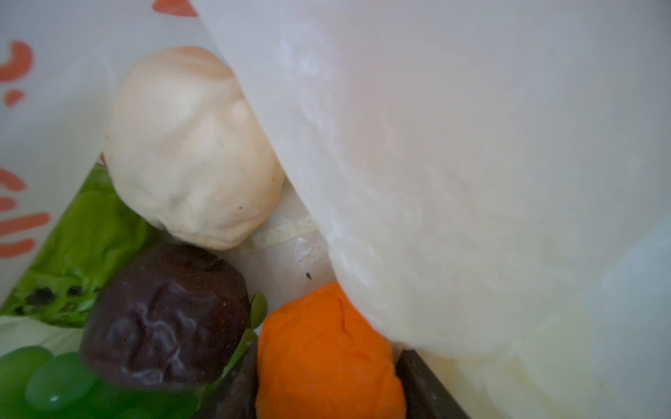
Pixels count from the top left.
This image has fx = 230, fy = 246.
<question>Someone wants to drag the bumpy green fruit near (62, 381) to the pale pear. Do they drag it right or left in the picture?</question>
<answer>right</answer>
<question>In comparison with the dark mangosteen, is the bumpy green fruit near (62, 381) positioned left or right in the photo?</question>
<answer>left</answer>
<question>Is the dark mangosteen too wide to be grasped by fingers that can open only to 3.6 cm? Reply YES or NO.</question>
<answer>YES.</answer>
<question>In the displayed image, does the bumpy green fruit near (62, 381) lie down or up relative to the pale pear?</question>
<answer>down</answer>
